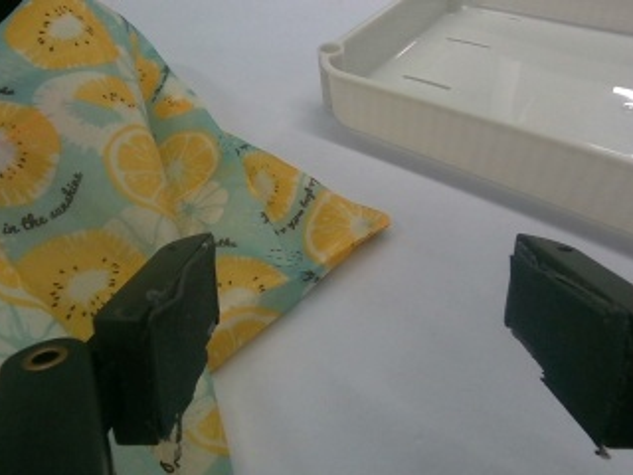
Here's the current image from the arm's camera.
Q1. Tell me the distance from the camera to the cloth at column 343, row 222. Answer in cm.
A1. 19.3cm

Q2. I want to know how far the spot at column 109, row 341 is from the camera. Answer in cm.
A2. 6.6cm

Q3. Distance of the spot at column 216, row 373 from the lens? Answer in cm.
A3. 16.9cm

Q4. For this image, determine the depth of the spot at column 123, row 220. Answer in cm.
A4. 16.4cm

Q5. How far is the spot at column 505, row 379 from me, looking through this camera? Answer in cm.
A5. 15.7cm

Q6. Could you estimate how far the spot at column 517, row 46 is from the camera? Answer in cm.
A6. 30.7cm

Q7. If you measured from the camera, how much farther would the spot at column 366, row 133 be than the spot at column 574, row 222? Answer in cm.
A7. 5.3cm

